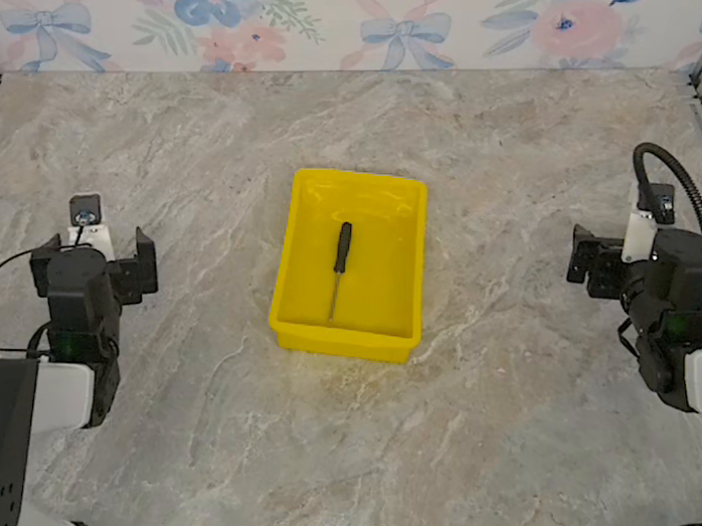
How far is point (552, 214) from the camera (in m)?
1.062
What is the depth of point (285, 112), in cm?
118.5
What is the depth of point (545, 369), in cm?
92.1
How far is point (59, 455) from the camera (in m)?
0.856
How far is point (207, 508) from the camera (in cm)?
82.1
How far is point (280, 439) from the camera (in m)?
0.870
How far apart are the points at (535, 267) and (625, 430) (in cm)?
22.7
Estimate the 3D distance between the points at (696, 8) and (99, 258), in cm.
95.9
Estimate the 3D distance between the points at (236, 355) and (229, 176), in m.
0.276
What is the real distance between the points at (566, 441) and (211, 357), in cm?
43.0
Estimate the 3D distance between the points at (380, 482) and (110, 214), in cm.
50.6
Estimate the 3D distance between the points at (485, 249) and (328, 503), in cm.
39.2
